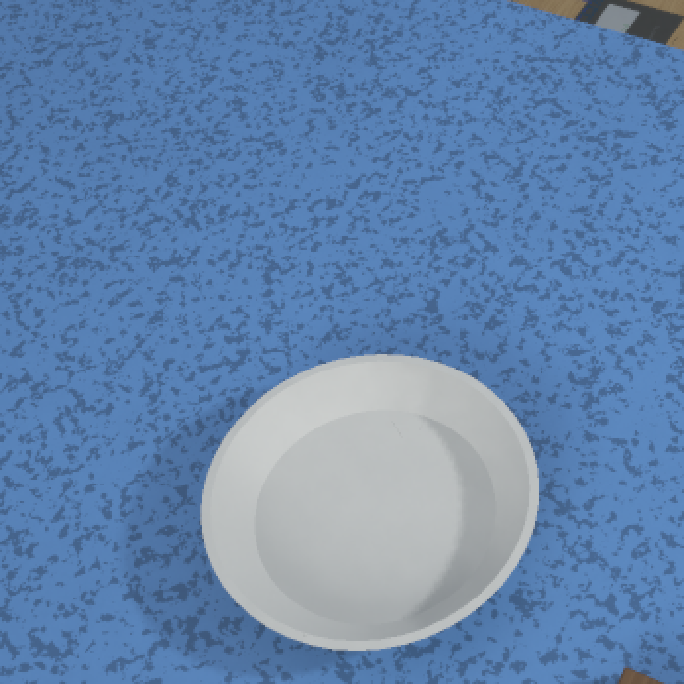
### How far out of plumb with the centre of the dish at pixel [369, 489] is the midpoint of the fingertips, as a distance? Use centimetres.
11.2

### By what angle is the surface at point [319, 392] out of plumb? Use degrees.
38

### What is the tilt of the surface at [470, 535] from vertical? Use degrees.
90

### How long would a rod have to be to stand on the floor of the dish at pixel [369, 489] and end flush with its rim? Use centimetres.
1.1

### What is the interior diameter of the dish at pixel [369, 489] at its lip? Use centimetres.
8.3

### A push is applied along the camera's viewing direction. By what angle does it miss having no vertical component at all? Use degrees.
51

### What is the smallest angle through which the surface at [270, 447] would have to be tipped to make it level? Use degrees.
49

